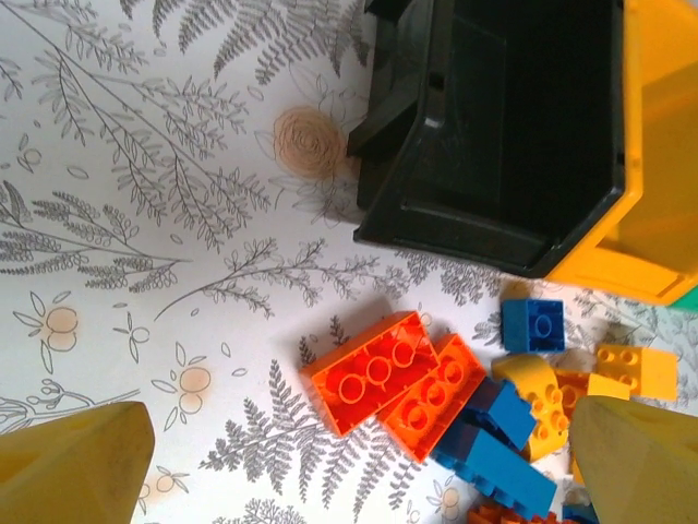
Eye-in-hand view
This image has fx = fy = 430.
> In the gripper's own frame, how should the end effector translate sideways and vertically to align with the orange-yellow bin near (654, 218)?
Move 21.4 cm right and 3.1 cm down.
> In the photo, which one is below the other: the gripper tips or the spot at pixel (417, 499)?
In the photo, the spot at pixel (417, 499) is below the gripper tips.
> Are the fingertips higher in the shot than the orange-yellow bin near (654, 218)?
No.
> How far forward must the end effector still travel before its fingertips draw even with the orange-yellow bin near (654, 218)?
21.6 cm from the fingertips.
